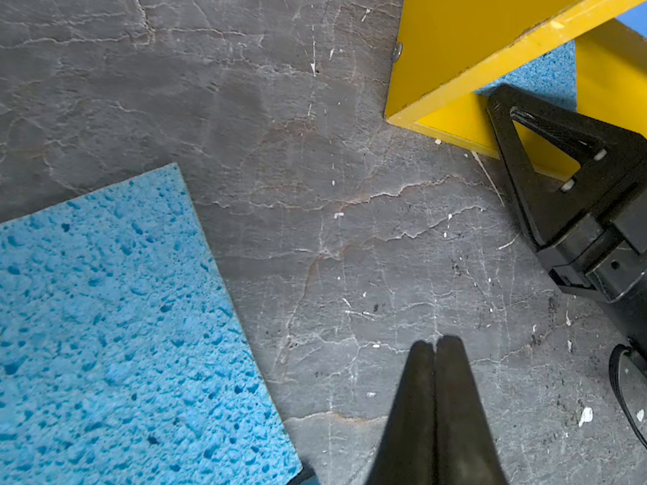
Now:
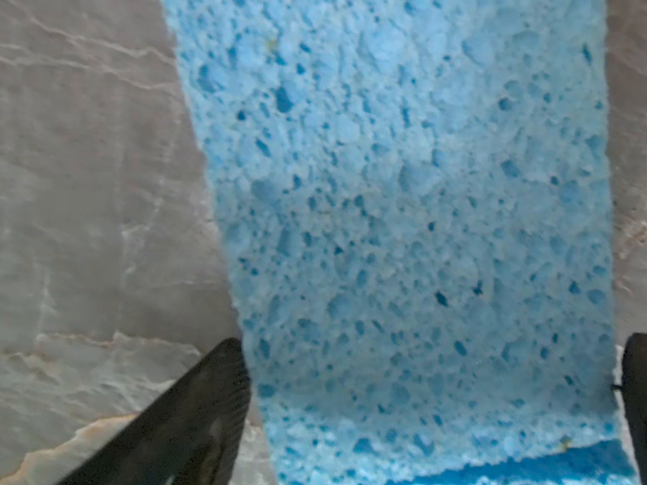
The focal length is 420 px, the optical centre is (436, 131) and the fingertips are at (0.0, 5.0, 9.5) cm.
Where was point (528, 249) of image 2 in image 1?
[204, 382]
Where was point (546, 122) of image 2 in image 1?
[192, 307]
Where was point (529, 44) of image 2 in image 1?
[170, 274]
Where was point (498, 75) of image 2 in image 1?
[156, 295]
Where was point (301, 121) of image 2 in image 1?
[26, 374]
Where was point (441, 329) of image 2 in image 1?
[157, 461]
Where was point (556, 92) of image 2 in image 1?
[193, 291]
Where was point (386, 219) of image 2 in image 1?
[100, 406]
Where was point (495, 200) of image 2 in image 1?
[173, 363]
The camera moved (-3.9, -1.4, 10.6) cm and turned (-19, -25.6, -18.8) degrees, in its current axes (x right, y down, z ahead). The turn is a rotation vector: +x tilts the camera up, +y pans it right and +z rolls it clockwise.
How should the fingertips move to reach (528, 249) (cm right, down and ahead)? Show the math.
Same point in image 1: (204, 382)
Lens distortion: small
With the camera's turn undone = (204, 382) rotated by (19, 25.6, 18.8) degrees = (390, 160)
Disparity in x = 390 - 528 = -138 px
Pixels from centre = 390 - 436 = -46 px
Depth = (focal length · move right - pixels from centre · move ahead) / disparity = (420 · (-3.9) - (-46) · 10.6) / (-138) = (-1638 - (-487.6)) / (-138) = -1150.4 / (-138) = 8.3 cm
Right of the camera = (x - centre x) · depth / focal length = (528 - 436) · 8.3 / 420 = 1.8 cm
Down from the camera = (y - centre y) · depth / focal length = (249 - 131) · 8.3 / 420 = 2.3 cm
From the fingertips = (right, down, depth) - fingertips = (1.8, 2.3, 8.3) - (0.0, 5.0, 9.5) = (1.8, -2.7, -1.2) cm
Between the fingers? no
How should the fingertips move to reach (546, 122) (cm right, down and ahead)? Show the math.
Same point in image 1: (192, 307)
Lens distortion: small
With the camera's turn undone = (192, 307) rotated by (19, 25.6, 18.8) degrees = (393, 103)
Disparity in x = 393 - 546 = -153 px
Pixels from centre = 393 - 436 = -43 px
Depth = (focal length · move right - pixels from centre · move ahead) / disparity = (420 · (-3.9) - (-43) · 10.6) / (-153) = (-1638 - (-455.8)) / (-153) = -1182.2 / (-153) = 7.7 cm
Right of the camera = (x - centre x) · depth / focal length = (546 - 436) · 7.7 / 420 = 2.0 cm
Down from the camera = (y - centre y) · depth / focal length = (122 - 131) · 7.7 / 420 = -0.2 cm
From the fingertips = (right, down, depth) - fingertips = (2.0, -0.2, 7.7) - (0.0, 5.0, 9.5) = (2.0, -5.2, -1.8) cm
Between the fingers? no
